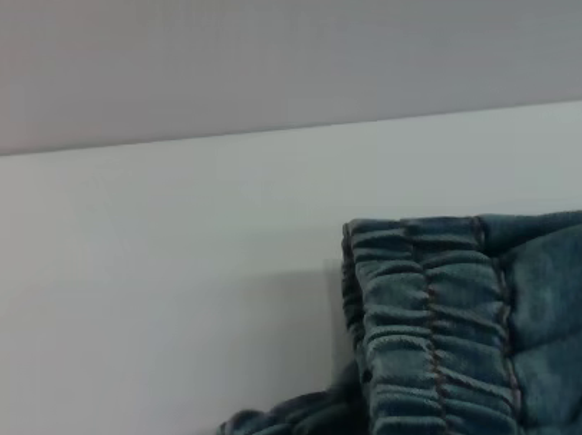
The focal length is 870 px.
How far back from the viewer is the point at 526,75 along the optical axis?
1.190 feet

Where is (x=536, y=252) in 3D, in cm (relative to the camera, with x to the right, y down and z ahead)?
(8.1, 1.2, 29.7)

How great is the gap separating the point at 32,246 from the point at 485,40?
0.19 m

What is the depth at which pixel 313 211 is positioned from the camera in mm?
324

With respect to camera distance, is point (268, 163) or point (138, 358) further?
point (268, 163)

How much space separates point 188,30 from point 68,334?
11.4 cm

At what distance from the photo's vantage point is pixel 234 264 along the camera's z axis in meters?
0.30

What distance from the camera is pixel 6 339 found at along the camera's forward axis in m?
0.28

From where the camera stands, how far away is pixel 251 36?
31.6cm

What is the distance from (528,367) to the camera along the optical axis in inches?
10.75

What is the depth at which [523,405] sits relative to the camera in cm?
26.3

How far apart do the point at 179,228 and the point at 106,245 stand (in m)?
0.03

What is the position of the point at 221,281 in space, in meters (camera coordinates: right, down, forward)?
(-0.024, 0.022, 0.296)

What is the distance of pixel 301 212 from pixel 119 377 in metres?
0.09

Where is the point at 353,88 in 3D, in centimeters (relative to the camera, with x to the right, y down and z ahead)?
(2.4, -5.1, 34.6)

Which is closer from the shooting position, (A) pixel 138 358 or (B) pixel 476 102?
(A) pixel 138 358

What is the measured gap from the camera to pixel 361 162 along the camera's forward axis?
34.4 cm

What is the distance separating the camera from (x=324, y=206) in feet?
1.07

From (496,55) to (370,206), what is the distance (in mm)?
82
